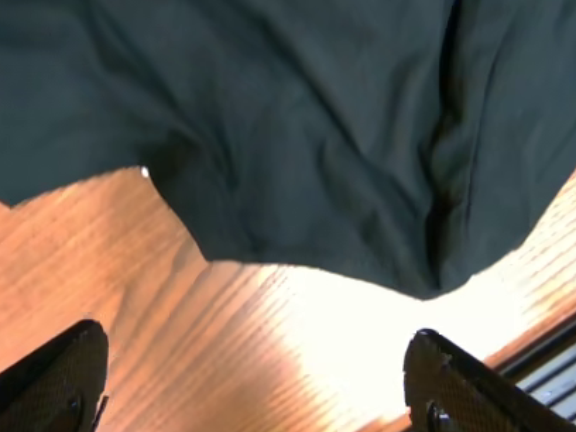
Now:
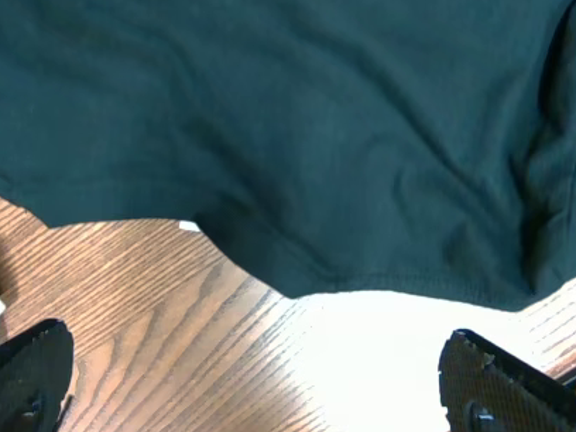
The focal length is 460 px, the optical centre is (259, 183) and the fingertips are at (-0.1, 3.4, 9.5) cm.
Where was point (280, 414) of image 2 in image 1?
[265, 385]
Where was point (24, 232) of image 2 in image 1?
out of view
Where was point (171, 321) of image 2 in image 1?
[145, 297]
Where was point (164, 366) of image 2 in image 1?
[141, 344]
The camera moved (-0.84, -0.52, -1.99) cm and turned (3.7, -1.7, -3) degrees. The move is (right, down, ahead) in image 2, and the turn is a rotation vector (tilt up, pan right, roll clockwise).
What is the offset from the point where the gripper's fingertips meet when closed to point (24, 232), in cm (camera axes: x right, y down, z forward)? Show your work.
In image 1: out of view, so can't triangulate
Depth by eye ≈ 27.5 cm
Right of the camera ≈ -14.2 cm
Down from the camera ≈ 3.0 cm
Offset = (right, down, depth) − fingertips = (-14.2, 3.0, 27.5) − (-0.1, 3.4, 9.5) = (-14.1, -0.4, 18.0) cm
Would the fingertips close on that exact spot? no
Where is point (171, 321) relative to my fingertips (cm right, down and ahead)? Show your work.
In image 1: (145, 297)
Lens distortion: small
Without the rotation = (145, 297) rotated by (-3.7, 1.7, 3) degrees = (151, 322)
Disparity in x = 151 − 171 = -20 px
Pixels from centre = 151 − 259 = -108 px
Depth = (focal length × move right − pixels from centre × move ahead) ÷ disparity = (460 × (-0.84) − (-108) × (-1.99)) ÷ (-20) = (-386.4 − 214.92) ÷ (-20) = -601.32 ÷ (-20) = 30.1 cm
Right of the camera = (x − centre x) × depth ÷ focal length = (171 − 259) × 30.1 ÷ 460 = -5.8 cm
Down from the camera = (y − centre y) × depth ÷ focal length = (321 − 183) × 30.1 ÷ 460 = 9.0 cm
Offset = (right, down, depth) − fingertips = (-5.8, 9.0, 30.1) − (-0.1, 3.4, 9.5) = (-5.7, 5.6, 20.6) cm
Would the fingertips close on that exact spot? no
